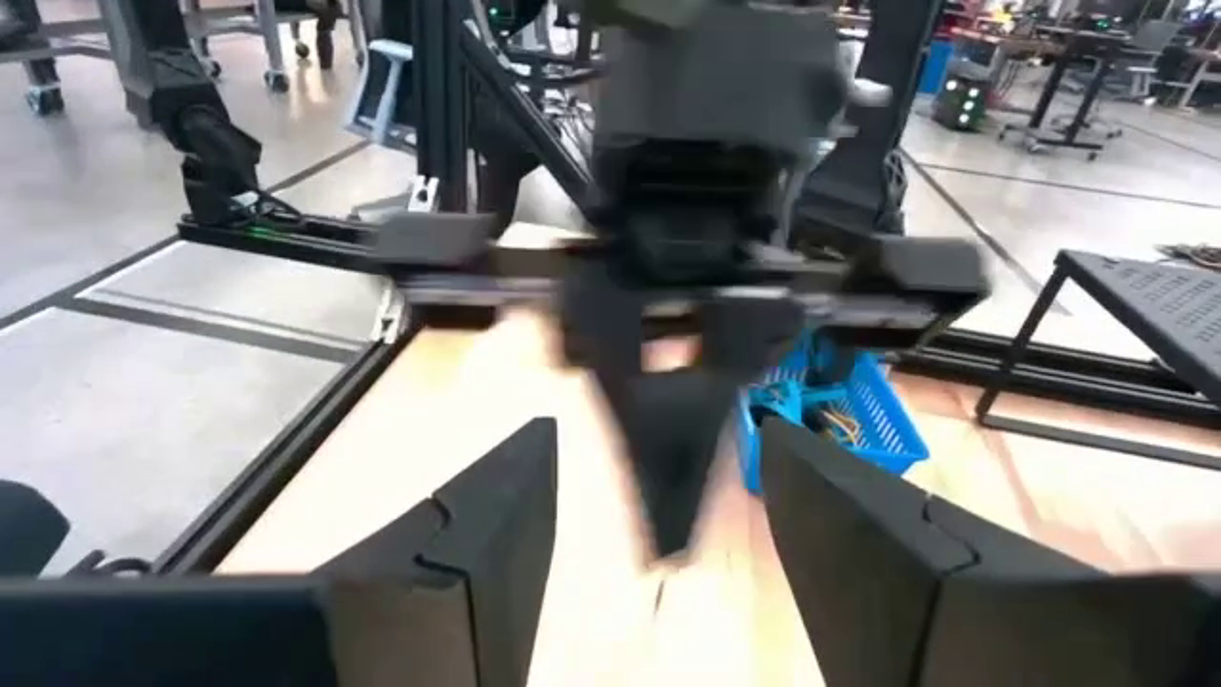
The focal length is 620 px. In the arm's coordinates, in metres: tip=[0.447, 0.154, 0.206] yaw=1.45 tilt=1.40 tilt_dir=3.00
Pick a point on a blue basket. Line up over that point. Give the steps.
Blue basket: pixel (891, 447)
Where the gripper would land: below the picture
Offset right in the picture: about 0.195 m
Offset up in the picture: about 0.234 m
Picture right, in the arm's axes = (cos(yaw), sin(yaw)) = (cos(1.45), sin(1.45)) = (0.121, 0.993)
Picture up, in the arm's axes = (-sin(yaw), cos(yaw)) = (-0.993, 0.121)
Move = offset right * picture right + offset up * picture up = 0.195 * (0.121, 0.993) + 0.234 * (-0.993, 0.121) = (-0.209, 0.222) m
New position = tip + move = (0.447, 0.154) + (-0.209, 0.222) = (0.238, 0.376) m
Distance to move = sqrt((-0.209)^2 + 0.222^2) = 0.305 m
Lined up already (within 0.02 m)? 0.305 >= 0.02, so no
